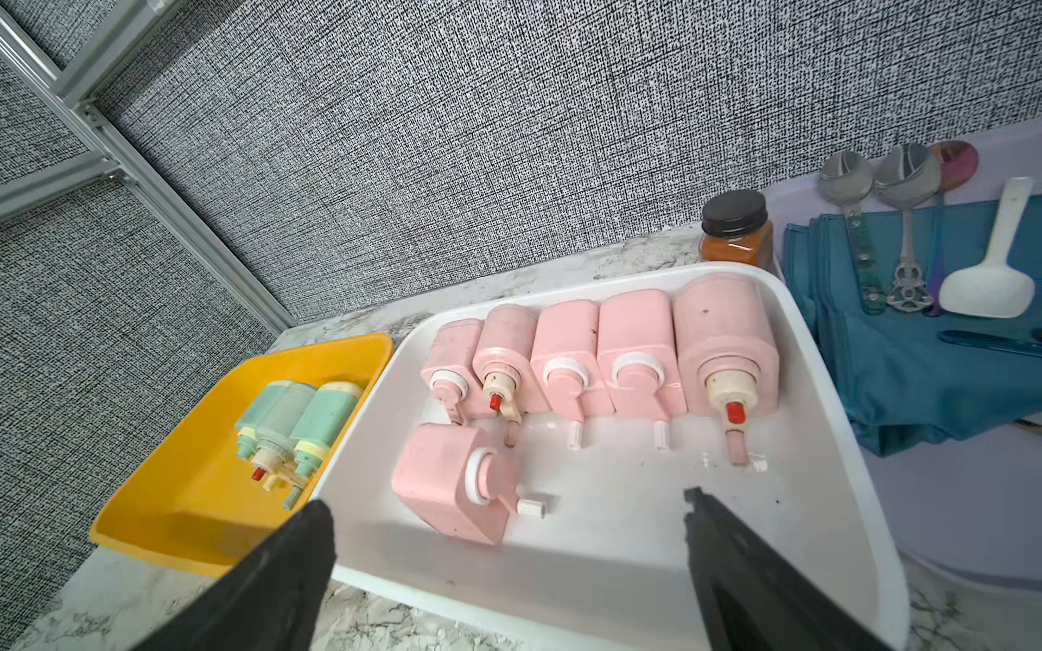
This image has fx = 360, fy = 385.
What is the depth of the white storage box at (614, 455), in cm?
24.6
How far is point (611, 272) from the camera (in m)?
0.475
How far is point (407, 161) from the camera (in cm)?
57.1
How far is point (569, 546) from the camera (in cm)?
25.9
